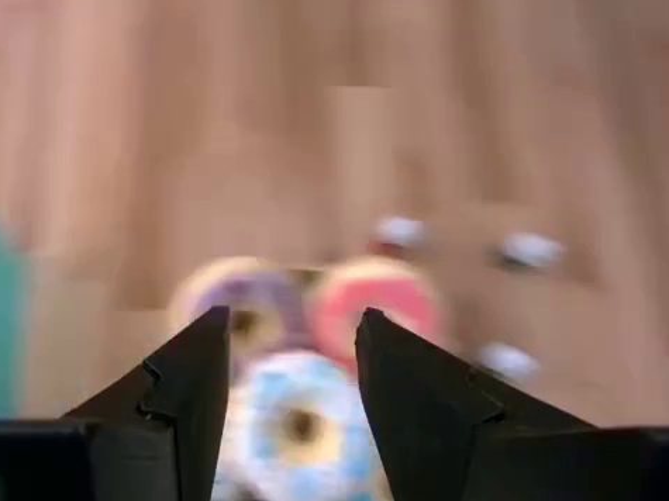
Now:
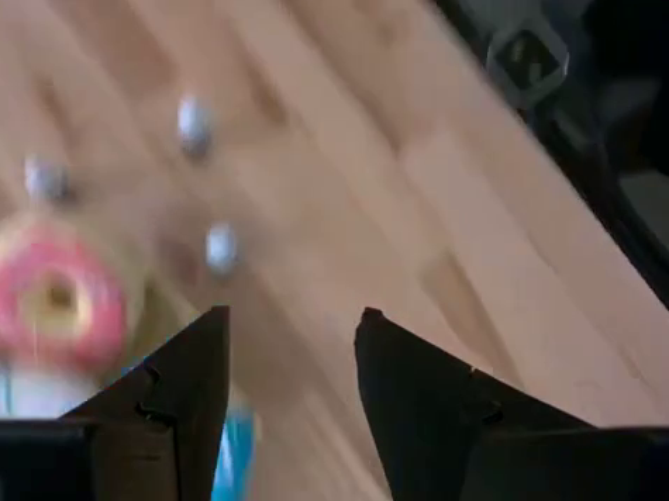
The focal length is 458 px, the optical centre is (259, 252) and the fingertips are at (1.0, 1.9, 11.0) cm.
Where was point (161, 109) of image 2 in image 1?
[499, 216]
